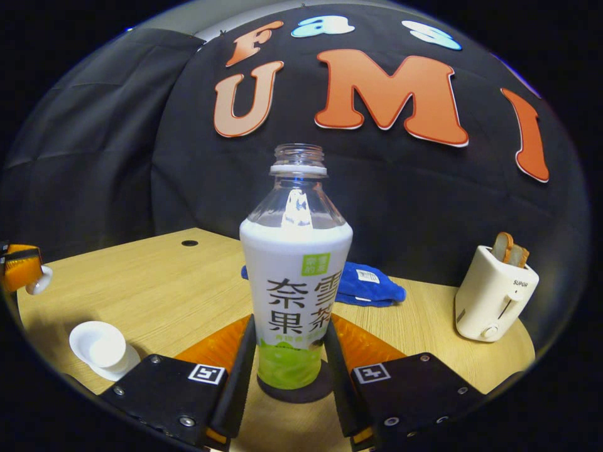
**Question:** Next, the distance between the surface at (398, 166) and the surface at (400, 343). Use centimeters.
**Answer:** I get 37.8 cm.

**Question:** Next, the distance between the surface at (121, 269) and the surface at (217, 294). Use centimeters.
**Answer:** I get 29.3 cm.

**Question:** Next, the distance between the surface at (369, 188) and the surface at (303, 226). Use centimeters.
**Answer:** I get 37.3 cm.

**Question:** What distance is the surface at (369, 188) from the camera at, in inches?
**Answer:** Somewhere near 16.4 in.

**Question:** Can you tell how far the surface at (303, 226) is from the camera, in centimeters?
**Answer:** It's roughly 8.7 cm from the lens.

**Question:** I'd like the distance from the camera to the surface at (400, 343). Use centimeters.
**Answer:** Around 23.7 cm.

